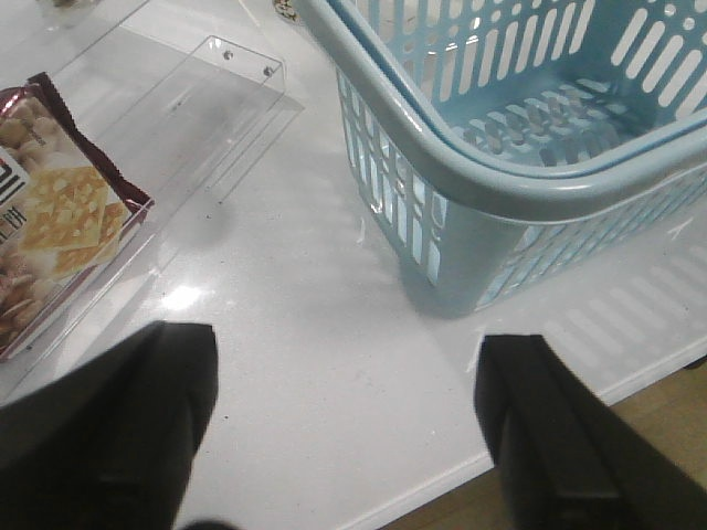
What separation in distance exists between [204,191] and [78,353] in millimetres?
152

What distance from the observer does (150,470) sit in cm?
7.4

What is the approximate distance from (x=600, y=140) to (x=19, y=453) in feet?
1.560

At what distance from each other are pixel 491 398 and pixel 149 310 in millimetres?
330

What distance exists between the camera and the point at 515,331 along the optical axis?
0.374m

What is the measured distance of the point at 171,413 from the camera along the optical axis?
0.085 meters

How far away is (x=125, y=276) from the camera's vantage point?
39.7 cm

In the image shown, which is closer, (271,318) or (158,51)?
(271,318)

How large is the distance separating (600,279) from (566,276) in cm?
2.4

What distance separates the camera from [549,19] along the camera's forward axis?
0.447 meters

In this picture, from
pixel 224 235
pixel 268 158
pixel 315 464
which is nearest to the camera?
pixel 315 464

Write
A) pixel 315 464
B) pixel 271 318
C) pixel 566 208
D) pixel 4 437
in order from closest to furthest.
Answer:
pixel 4 437, pixel 566 208, pixel 315 464, pixel 271 318

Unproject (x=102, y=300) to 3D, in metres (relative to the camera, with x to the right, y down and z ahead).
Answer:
(-0.179, 0.043, 0.386)

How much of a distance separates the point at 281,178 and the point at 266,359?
157 millimetres

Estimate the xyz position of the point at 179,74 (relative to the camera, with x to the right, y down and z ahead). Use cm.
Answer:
(-16.6, -15.8, 51.8)

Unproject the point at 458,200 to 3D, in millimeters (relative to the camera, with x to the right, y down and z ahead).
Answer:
(43, -16, 221)

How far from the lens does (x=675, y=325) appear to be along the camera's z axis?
376 millimetres

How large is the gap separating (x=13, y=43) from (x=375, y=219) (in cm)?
41.4

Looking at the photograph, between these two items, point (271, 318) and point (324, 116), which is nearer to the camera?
point (271, 318)

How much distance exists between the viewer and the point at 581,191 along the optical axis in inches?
8.15

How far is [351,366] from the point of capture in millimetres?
360

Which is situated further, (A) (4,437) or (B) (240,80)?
(B) (240,80)

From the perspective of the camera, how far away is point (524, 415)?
8.5 centimetres
